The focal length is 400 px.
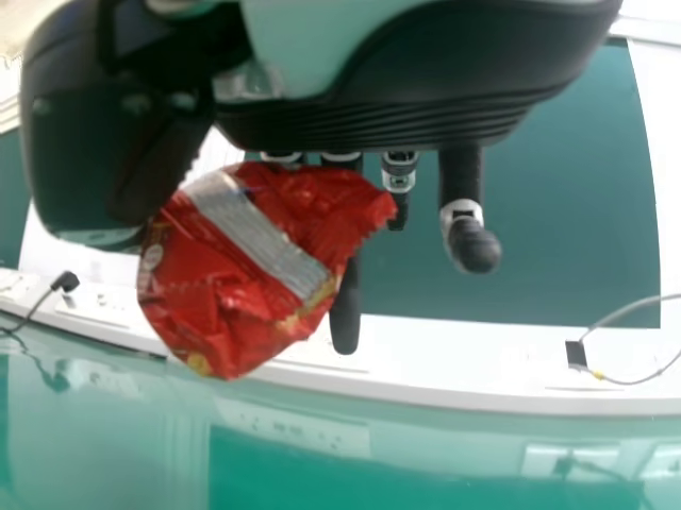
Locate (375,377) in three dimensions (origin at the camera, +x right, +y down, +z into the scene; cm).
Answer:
(1.3, 13.5, 43.1)

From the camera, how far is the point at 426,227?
53.1cm

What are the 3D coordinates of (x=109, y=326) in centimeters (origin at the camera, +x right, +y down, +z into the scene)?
(-40.8, 11.5, 56.7)

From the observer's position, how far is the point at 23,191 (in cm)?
90.1

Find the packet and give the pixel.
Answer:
(256, 260)

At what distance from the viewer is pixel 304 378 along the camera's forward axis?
17.71 inches

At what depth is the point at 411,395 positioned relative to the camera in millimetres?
413

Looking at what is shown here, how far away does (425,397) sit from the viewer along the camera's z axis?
410 millimetres

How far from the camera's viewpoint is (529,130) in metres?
0.511

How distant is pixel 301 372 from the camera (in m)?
0.451

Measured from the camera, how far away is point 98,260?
751 mm
